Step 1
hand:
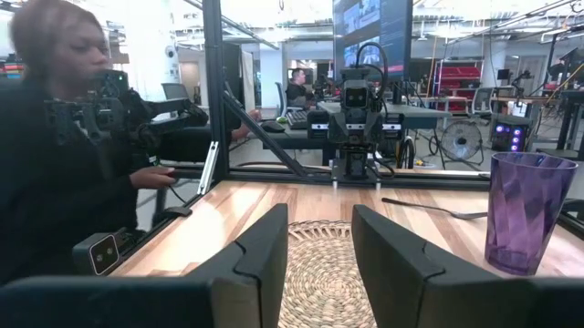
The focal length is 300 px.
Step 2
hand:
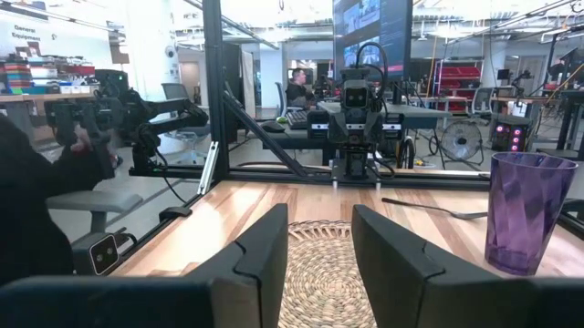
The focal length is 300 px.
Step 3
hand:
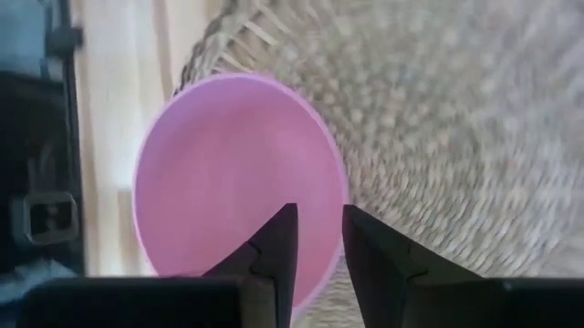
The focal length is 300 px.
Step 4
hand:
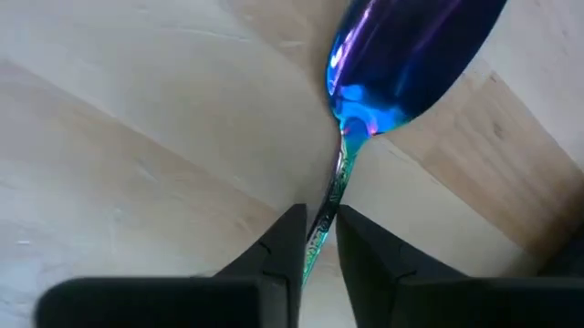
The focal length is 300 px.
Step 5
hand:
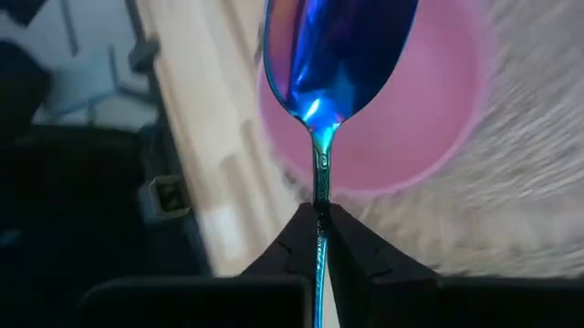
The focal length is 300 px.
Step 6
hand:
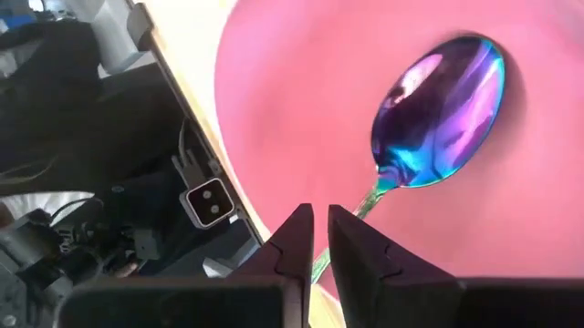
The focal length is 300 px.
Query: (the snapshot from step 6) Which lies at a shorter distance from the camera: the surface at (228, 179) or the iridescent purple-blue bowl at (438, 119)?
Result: iridescent purple-blue bowl at (438, 119)
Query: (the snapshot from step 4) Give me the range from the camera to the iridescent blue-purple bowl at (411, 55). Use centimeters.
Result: 9.2
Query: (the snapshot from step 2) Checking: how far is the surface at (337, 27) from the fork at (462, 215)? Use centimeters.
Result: 112.3
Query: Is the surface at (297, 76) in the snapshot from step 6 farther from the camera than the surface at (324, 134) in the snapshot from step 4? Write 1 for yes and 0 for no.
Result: 1
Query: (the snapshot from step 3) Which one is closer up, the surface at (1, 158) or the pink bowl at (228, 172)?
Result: pink bowl at (228, 172)
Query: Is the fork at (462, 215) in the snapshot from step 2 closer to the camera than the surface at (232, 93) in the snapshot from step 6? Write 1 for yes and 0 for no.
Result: 0
